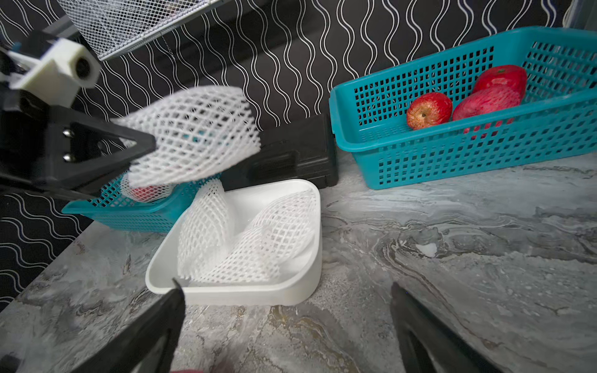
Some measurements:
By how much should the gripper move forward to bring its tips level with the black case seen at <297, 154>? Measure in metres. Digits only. 0.306
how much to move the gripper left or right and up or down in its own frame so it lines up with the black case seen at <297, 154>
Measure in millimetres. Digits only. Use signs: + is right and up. (+11, -42)
